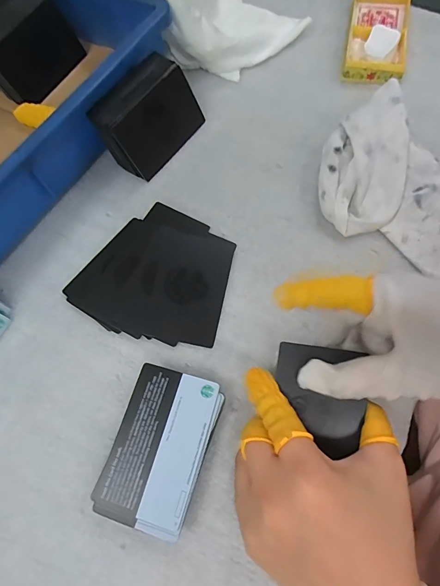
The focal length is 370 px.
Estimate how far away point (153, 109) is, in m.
0.289
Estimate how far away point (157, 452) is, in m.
0.222
